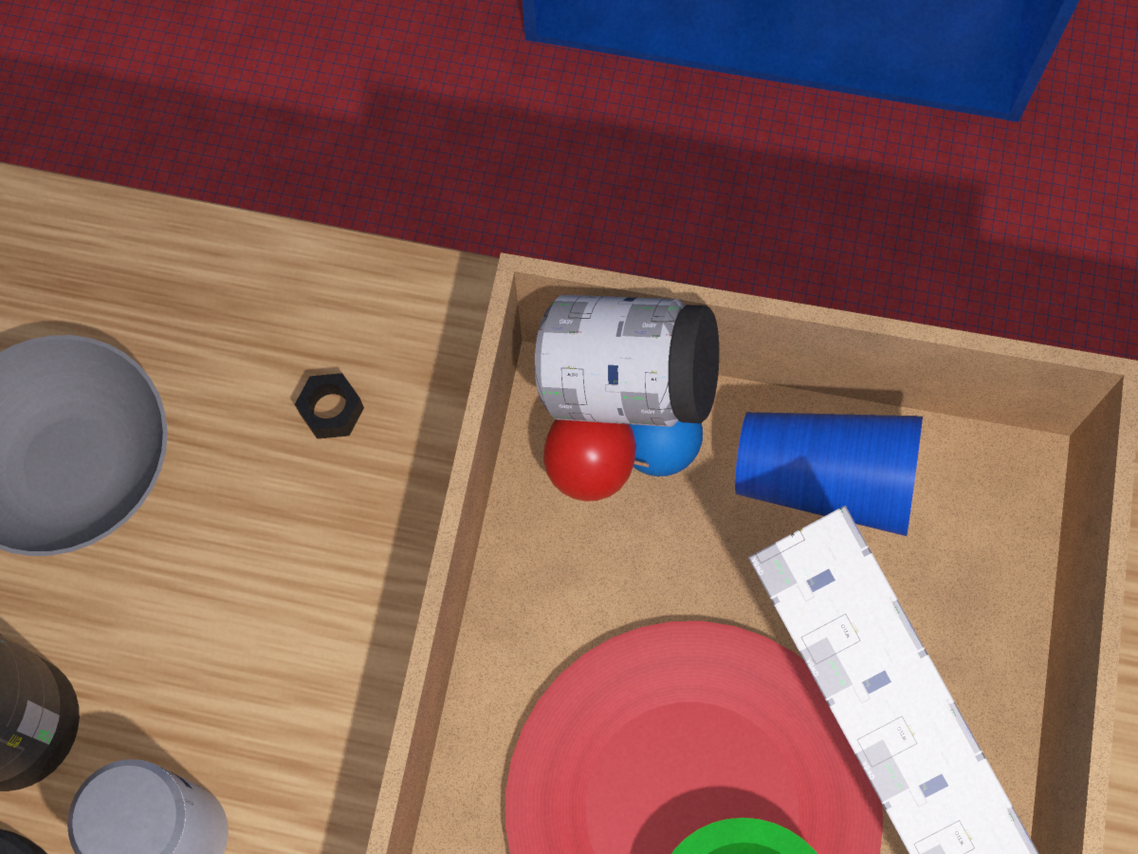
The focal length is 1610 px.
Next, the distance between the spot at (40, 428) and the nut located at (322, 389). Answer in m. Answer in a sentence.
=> distance from the spot at (40, 428) to the nut located at (322, 389) is roughly 0.195 meters
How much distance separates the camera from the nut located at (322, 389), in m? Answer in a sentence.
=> The nut located at (322, 389) has a depth from the camera of 1.096 meters.
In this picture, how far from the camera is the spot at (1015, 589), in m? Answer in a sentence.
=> From the viewpoint of this photo, the spot at (1015, 589) is 1.054 meters away.
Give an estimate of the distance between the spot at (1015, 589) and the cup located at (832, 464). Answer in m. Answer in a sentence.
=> From the spot at (1015, 589) to the cup located at (832, 464) it is 0.177 meters.
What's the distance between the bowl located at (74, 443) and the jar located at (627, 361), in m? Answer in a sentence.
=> Measured point to point, the bowl located at (74, 443) and the jar located at (627, 361) are 0.404 meters apart.
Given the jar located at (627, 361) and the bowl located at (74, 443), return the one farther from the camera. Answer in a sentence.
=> Ranking the jar located at (627, 361) and the bowl located at (74, 443) by depth, the farther comes out as the bowl.
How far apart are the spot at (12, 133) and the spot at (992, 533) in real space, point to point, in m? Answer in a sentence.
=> The segment joining the spot at (12, 133) and the spot at (992, 533) has a length of 1.501 meters.
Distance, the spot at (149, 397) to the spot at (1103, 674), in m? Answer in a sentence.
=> The spot at (149, 397) and the spot at (1103, 674) are 0.626 meters apart.
